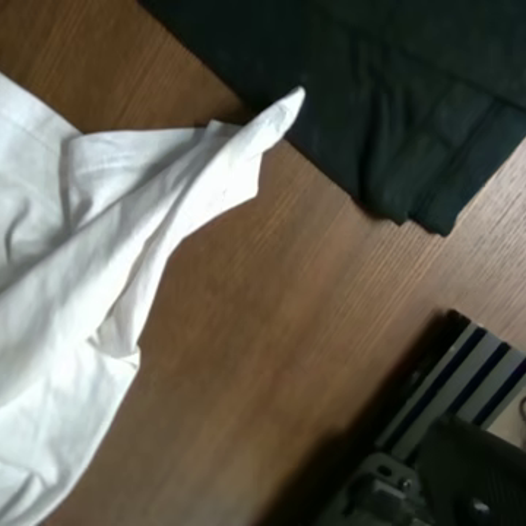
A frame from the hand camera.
Measuring x from the photo's centre, increasing to the right, is the dark cloth near <433, 78>'s horizontal error negative or positive?
positive

Dragging the dark cloth near <433, 78> to the left in the image: away from the centre or toward the centre?
toward the centre

